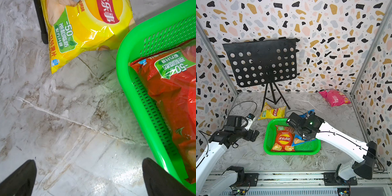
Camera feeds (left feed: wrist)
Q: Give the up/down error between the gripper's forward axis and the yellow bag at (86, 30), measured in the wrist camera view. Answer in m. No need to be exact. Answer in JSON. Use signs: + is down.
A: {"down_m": -0.11}
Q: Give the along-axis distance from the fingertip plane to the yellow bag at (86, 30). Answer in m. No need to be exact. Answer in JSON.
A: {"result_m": 0.16}
